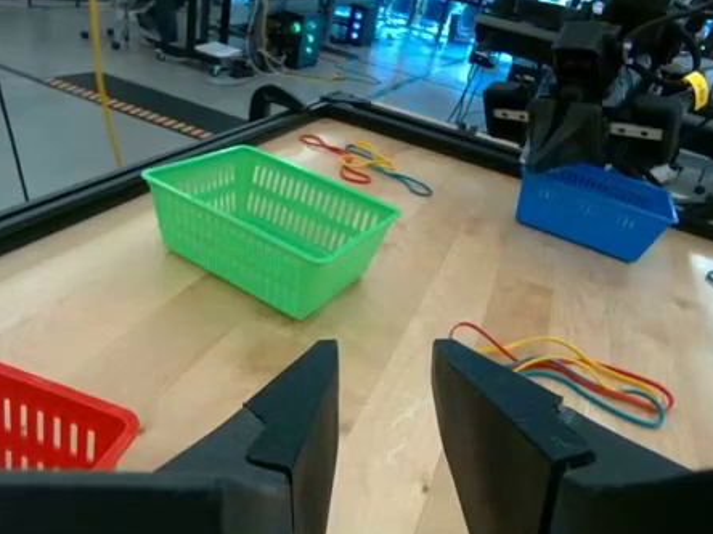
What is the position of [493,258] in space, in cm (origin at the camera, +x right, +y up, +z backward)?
(12.5, 0.7, -48.2)

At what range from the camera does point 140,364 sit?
0.276m

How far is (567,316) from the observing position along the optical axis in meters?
0.420

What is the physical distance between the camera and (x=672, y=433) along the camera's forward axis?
323mm

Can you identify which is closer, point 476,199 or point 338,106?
point 476,199

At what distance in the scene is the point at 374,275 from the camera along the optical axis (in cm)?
41.1

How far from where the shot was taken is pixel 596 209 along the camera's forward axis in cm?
52.3

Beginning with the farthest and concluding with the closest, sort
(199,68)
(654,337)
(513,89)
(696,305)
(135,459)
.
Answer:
(199,68) > (513,89) > (696,305) > (654,337) > (135,459)

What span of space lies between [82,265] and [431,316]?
243 mm

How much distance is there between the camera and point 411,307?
0.383m

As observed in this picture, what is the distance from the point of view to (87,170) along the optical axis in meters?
2.458

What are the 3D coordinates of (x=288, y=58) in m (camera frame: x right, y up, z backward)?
(-0.689, 2.088, -5.233)

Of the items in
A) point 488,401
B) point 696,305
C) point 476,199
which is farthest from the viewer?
point 476,199

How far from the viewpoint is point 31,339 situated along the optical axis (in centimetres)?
27.3

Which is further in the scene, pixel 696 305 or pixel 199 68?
pixel 199 68

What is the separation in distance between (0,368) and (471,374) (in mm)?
177

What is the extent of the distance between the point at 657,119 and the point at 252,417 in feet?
1.681

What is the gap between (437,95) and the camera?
4.902 meters

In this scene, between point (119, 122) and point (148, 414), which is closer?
point (148, 414)

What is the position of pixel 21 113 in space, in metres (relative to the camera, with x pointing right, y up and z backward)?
(-1.940, 0.893, -2.938)

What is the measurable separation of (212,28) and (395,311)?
210.31 inches

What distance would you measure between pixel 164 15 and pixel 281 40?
1.131 metres

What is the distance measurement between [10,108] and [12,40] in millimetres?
1704
